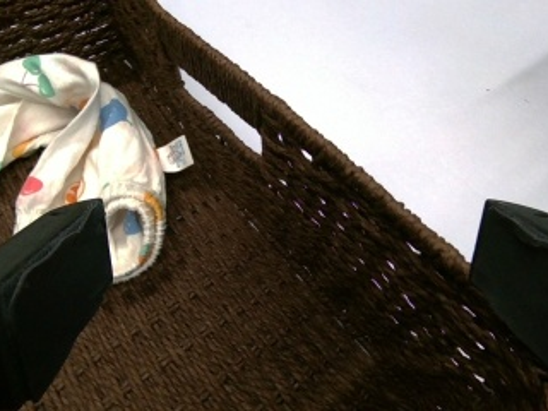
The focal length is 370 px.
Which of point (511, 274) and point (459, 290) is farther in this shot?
point (459, 290)

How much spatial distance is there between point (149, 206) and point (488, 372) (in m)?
0.180

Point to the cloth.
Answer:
(71, 120)

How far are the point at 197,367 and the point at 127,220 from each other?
0.095 meters

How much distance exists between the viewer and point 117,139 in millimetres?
241

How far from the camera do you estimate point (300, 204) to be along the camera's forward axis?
18.8 cm

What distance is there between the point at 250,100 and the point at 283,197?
2.24 inches

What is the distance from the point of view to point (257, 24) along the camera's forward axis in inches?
15.01

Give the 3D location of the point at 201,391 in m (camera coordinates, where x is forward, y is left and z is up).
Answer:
(0.201, 0.040, -0.102)

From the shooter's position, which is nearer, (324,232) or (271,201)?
(324,232)

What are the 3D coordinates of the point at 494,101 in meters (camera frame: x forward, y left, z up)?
(0.340, -0.198, 0.094)

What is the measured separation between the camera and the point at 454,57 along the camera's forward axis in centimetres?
37.0

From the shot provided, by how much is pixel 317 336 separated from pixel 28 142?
247 mm

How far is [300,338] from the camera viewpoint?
0.219 m

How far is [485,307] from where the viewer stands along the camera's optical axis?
4.27 inches

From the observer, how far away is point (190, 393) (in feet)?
0.657

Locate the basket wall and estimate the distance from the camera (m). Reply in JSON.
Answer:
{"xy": [310, 154], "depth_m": 0.155}

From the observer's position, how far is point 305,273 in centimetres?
23.6

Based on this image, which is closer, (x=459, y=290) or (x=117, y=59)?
(x=459, y=290)
